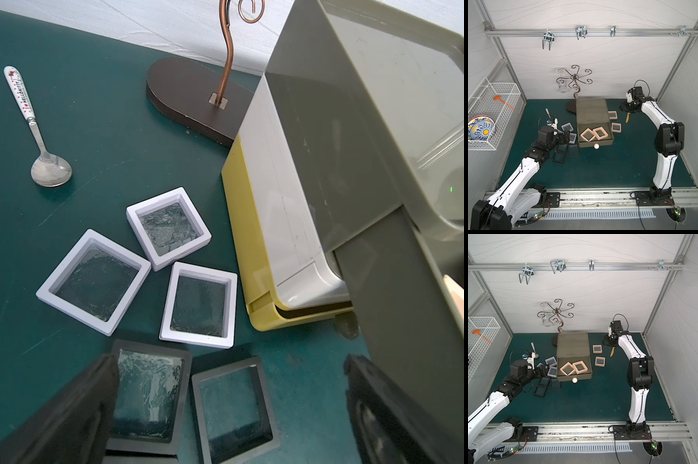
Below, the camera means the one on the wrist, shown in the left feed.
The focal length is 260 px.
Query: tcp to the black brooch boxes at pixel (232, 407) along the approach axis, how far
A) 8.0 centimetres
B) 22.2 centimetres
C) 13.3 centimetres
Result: A
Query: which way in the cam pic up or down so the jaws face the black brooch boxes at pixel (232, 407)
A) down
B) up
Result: A
